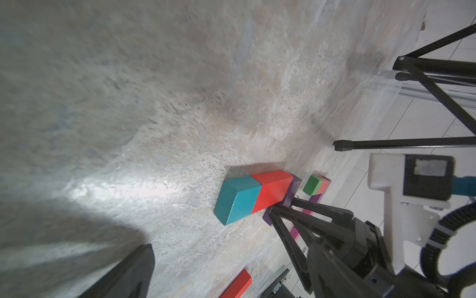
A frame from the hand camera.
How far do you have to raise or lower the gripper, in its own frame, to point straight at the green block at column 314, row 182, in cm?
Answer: down by 7.1
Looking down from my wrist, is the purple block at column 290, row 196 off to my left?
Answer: Nope.
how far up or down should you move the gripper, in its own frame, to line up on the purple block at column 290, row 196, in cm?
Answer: down by 3.8
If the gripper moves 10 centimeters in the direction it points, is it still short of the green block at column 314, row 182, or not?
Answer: Yep.
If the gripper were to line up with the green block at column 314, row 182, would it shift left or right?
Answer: right
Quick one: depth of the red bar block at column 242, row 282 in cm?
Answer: 24.1
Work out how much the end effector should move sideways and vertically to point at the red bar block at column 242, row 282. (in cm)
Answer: right by 1.6, then down by 17.3
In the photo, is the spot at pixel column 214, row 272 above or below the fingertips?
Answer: Below.
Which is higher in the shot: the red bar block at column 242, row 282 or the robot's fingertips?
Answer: The robot's fingertips.
